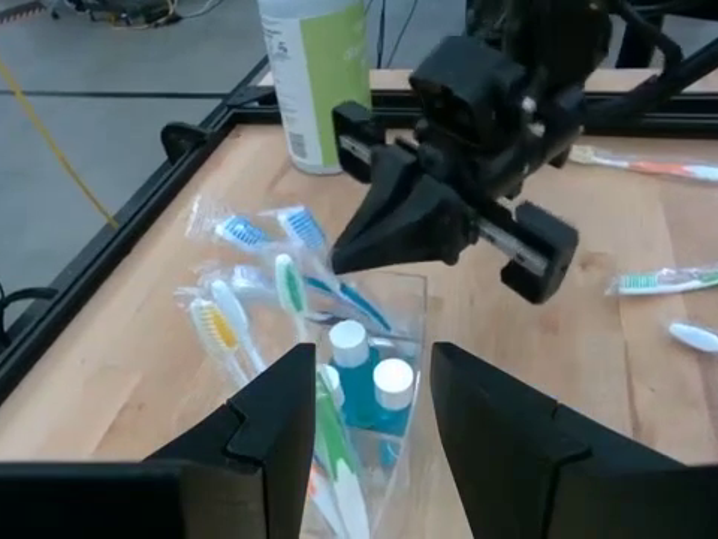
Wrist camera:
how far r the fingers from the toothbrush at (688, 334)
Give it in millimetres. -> 358
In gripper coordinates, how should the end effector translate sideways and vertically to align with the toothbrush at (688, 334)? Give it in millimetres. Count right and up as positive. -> (258, -108)
